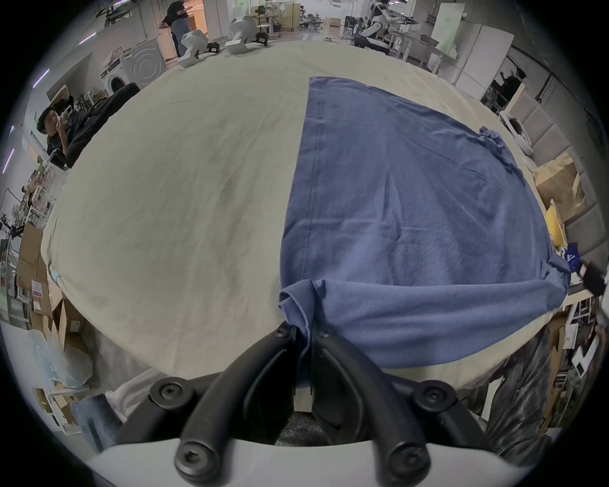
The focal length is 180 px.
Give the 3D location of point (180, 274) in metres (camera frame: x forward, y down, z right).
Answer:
(0.118, 0.024, -0.097)

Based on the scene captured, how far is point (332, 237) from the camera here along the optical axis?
13.4 cm

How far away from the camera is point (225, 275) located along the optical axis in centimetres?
12.1

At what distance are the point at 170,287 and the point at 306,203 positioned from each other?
0.426 feet

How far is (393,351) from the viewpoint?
104 mm

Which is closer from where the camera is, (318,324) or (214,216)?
(318,324)

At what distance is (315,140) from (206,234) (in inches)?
5.57

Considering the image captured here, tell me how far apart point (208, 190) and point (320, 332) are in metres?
0.147

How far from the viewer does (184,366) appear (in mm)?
95

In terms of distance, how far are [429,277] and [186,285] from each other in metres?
0.195

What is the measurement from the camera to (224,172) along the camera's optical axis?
152mm

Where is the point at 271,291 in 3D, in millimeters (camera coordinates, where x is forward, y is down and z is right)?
(119, 32, -22)

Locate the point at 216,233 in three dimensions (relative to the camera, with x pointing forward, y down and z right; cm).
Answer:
(13.1, -0.9, -6.9)

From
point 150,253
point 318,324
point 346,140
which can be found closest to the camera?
point 318,324

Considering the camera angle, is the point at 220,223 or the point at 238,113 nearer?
the point at 220,223

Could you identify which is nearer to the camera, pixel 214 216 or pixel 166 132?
pixel 214 216

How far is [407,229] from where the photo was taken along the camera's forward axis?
0.140 m

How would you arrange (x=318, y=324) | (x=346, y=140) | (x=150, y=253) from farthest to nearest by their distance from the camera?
(x=346, y=140) → (x=150, y=253) → (x=318, y=324)

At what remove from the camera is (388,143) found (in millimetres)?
176

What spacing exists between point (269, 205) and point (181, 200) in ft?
0.286

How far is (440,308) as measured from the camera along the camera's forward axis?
109mm

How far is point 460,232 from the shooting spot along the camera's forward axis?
0.143 m
